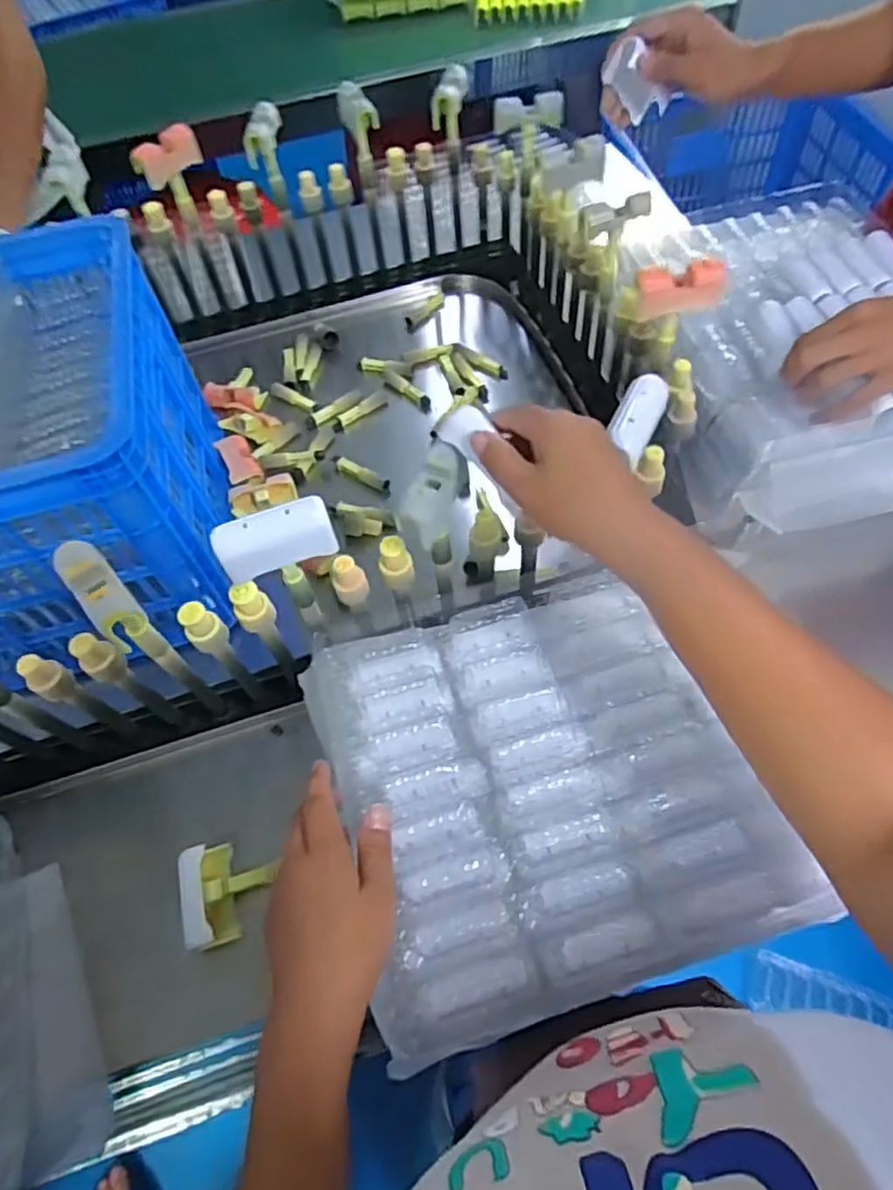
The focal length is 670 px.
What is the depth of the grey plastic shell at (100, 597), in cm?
43.0
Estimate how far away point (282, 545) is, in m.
0.438
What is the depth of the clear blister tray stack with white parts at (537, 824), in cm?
47.3
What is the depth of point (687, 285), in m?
0.559
